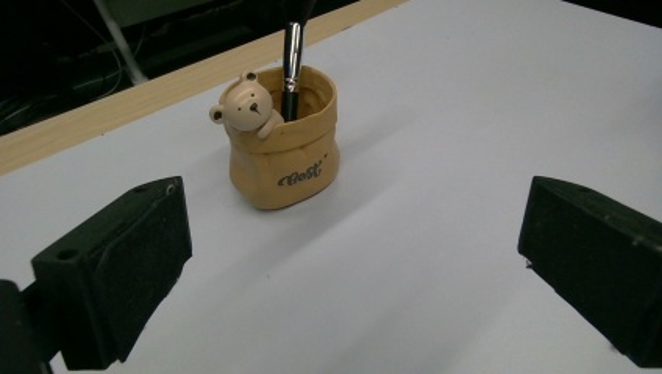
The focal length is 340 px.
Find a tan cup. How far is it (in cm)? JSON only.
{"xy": [283, 165], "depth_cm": 22.4}
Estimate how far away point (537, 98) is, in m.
0.333
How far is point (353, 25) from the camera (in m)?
0.468
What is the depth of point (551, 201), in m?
0.083
